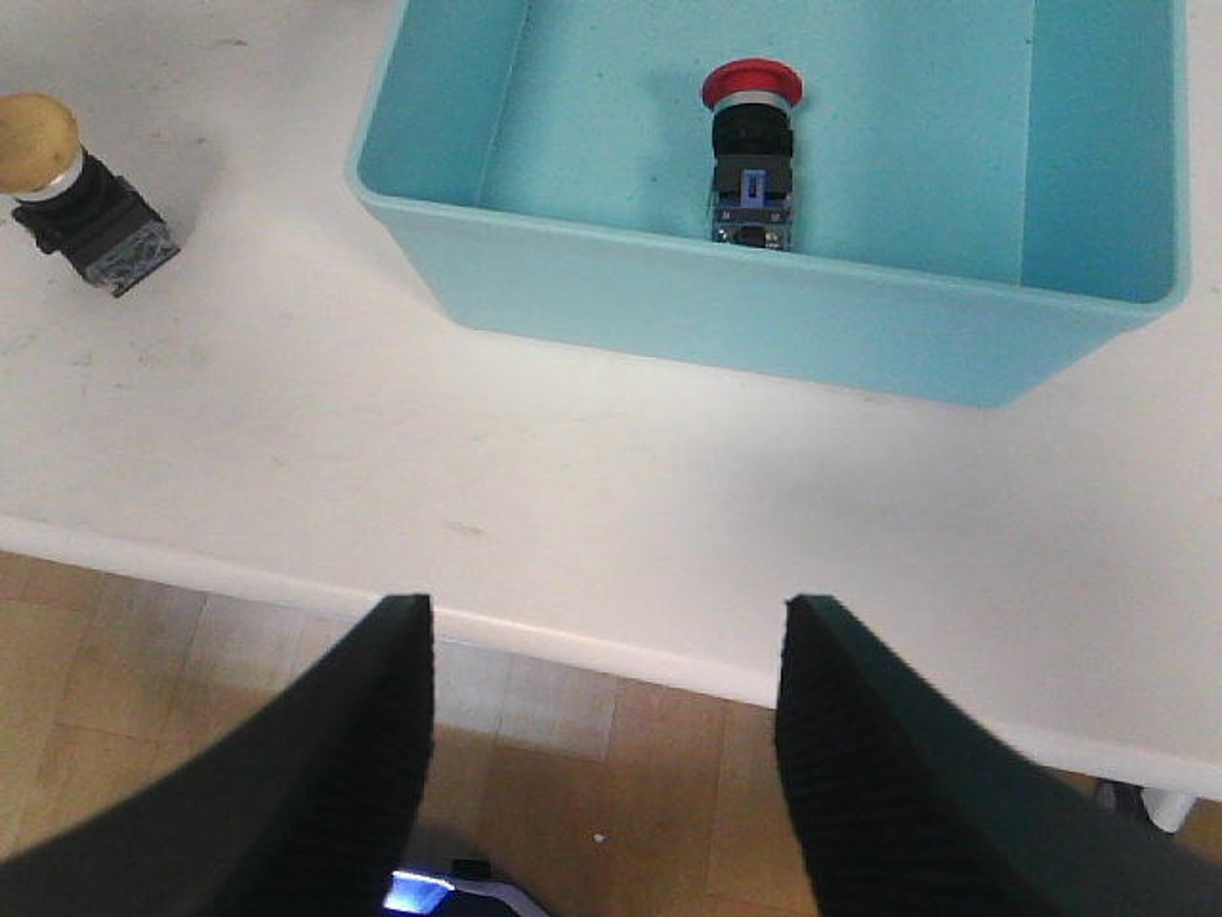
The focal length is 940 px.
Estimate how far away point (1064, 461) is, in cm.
35.4
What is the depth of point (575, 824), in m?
0.973
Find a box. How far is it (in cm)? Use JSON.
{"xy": [990, 228], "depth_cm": 37.4}
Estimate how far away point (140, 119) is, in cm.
40.3
